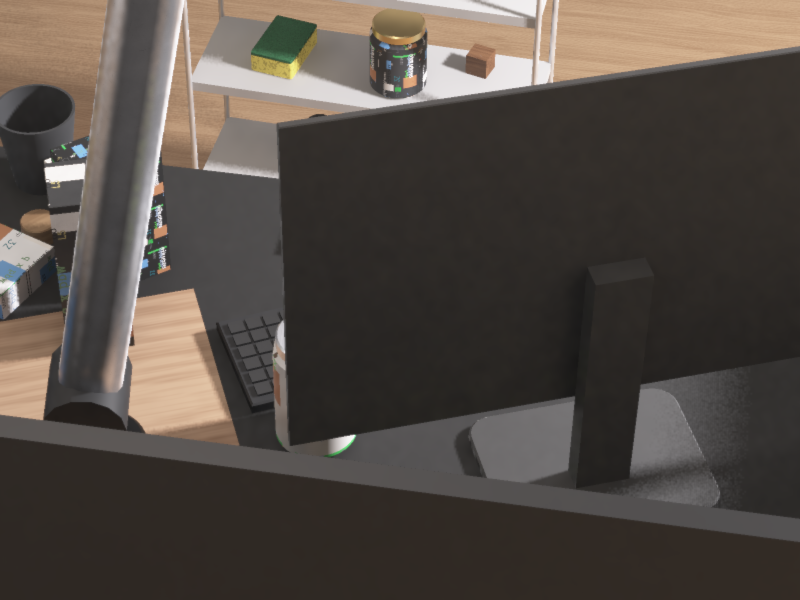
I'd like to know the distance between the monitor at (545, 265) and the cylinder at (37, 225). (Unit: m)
0.68 metres

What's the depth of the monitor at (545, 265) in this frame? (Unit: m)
1.92 metres

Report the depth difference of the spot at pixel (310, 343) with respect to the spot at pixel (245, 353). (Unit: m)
-0.31 metres

